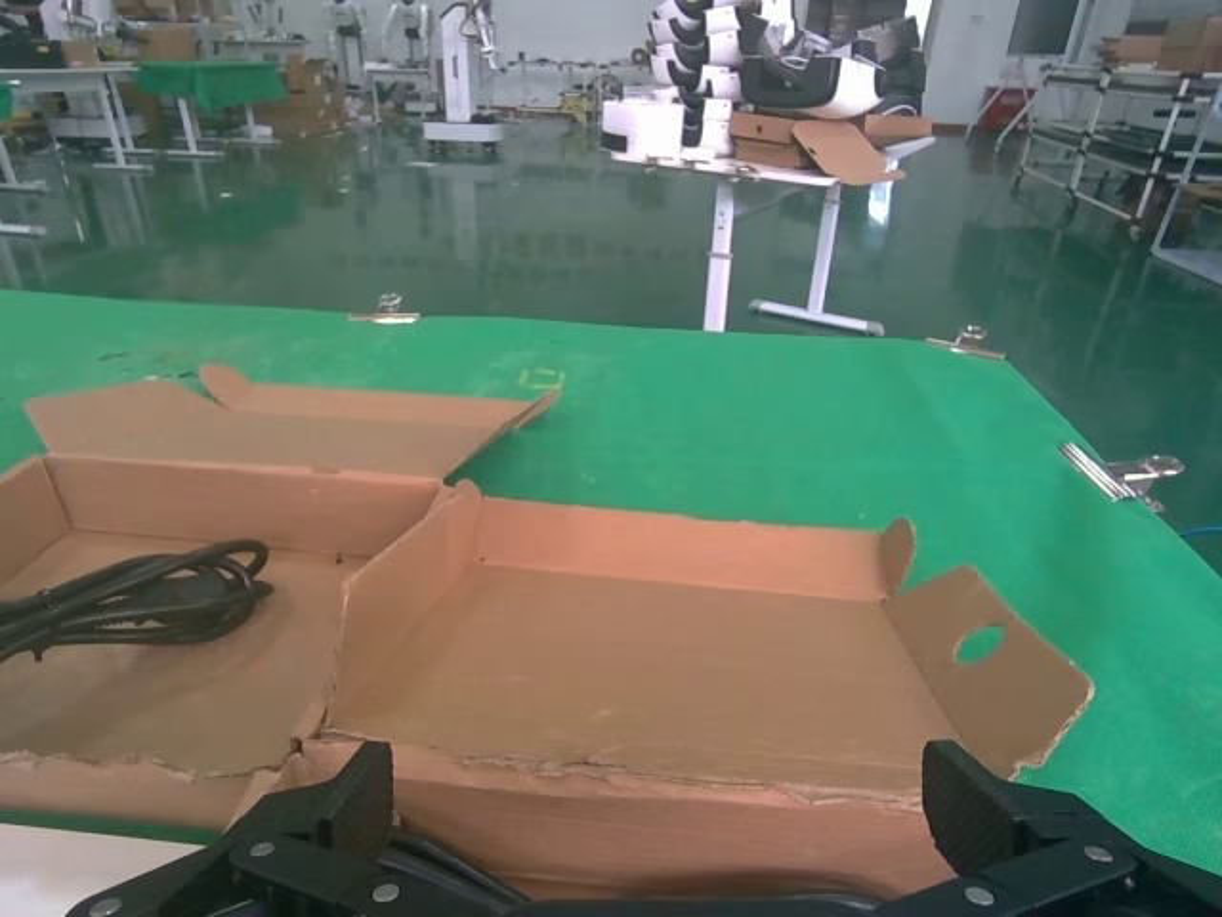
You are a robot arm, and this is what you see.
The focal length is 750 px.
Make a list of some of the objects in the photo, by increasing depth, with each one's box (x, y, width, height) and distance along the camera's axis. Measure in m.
- white table: [0, 825, 197, 92], 0.266 m
- brown cardboard box: [294, 483, 796, 413], 0.313 m
- coiled black cable: [0, 541, 273, 122], 0.352 m
- brown cardboard box: [0, 367, 548, 460], 0.401 m
- silver binder clip: [1062, 443, 124, 69], 0.504 m
- green covered table: [0, 292, 1222, 579], 0.561 m
- silver binder clip: [926, 325, 78, 34], 0.737 m
- white table: [611, 138, 323, 198], 1.588 m
- brown cardboard box: [1102, 34, 63, 31], 3.600 m
- brown cardboard box: [61, 40, 40, 27], 4.028 m
- white table: [0, 63, 151, 109], 4.109 m
- brown cardboard box: [137, 25, 62, 36], 4.346 m
- white robot: [424, 0, 80, 151], 4.384 m
- green covered table: [137, 59, 151, 100], 4.387 m
- brown cardboard box: [284, 53, 52, 44], 4.703 m
- white table: [363, 61, 72, 63], 4.727 m

